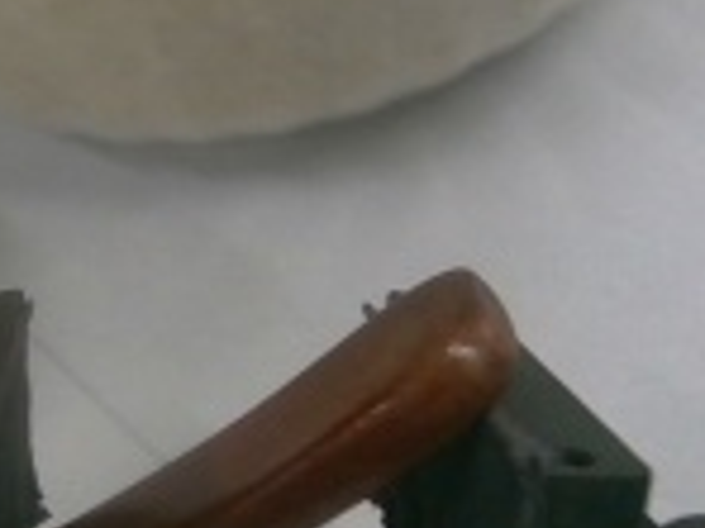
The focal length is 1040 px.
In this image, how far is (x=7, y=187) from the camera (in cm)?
18.2

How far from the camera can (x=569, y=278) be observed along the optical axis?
0.549 feet

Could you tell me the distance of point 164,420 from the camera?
15.8 centimetres

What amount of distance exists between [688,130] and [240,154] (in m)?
0.071

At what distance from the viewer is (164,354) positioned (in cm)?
16.4

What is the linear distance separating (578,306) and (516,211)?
0.019m

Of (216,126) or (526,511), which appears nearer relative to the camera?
(526,511)

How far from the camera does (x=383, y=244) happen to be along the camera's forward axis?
0.564ft

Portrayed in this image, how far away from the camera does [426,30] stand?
0.149m

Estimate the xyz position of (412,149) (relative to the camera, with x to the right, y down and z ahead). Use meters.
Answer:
(0.009, -0.019, 0.181)

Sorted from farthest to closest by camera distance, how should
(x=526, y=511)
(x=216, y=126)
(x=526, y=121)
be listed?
(x=526, y=121), (x=216, y=126), (x=526, y=511)

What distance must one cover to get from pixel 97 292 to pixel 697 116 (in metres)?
0.099

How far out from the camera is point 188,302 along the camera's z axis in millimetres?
169

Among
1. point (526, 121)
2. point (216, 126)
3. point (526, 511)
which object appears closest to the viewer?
point (526, 511)

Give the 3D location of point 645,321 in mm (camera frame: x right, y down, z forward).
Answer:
(41, 9, 164)

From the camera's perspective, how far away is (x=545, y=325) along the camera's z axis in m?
0.164

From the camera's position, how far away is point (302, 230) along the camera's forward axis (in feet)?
0.572

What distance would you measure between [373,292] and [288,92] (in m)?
0.035

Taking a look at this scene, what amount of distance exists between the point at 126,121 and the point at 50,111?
13 millimetres

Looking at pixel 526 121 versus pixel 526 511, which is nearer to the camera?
pixel 526 511

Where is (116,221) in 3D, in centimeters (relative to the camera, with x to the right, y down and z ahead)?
(-4.1, -0.8, 17.7)
